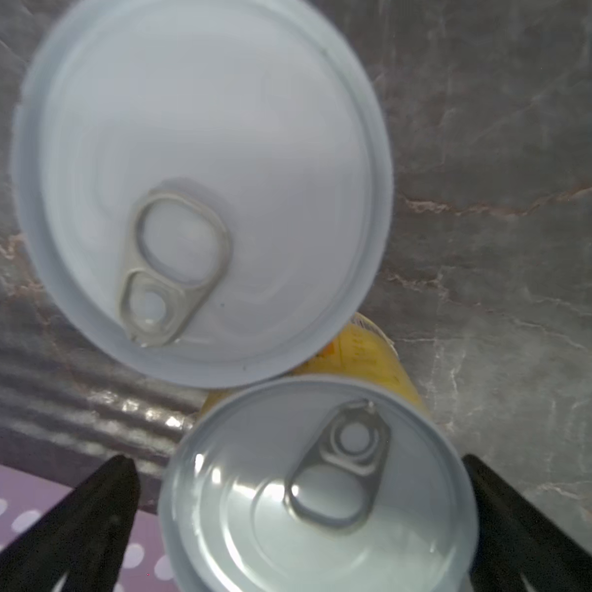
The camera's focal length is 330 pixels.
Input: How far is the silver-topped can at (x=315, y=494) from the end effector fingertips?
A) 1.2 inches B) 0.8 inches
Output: B
